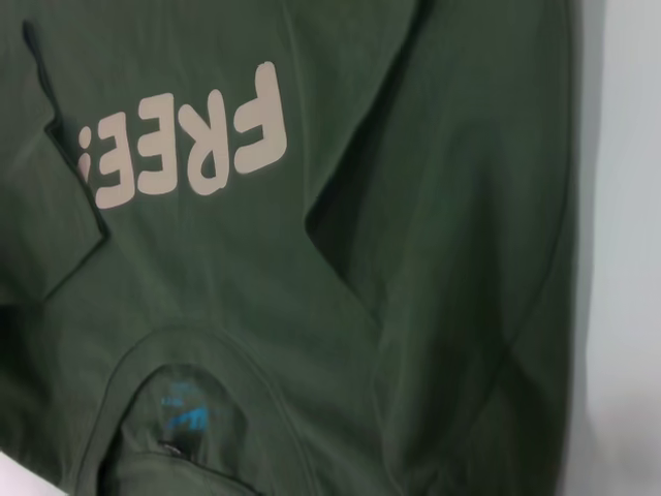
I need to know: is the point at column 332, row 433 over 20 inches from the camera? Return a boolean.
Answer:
false
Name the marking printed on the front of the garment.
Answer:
Pale, rounded letters reading "FREE" and a punctuation mark
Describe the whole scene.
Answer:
A dark green long-sleeved garment lies spread out on a white surface, appearing upside down with its neckline toward the bottom of the photo. Pale lettering is printed on its front, and a blue marking shows inside the collar. The sleeves are folded over the body.
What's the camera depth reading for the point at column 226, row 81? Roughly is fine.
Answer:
12 inches, roughly.
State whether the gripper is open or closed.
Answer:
The gripper can't be seen in this photo, so there's no telling whether it is open or closed.
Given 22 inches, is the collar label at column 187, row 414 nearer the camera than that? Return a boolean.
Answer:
true
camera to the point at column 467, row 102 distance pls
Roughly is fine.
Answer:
Close to 9 inches.
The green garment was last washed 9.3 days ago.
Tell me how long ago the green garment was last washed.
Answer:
The green garment was last washed 9.3 days ago.
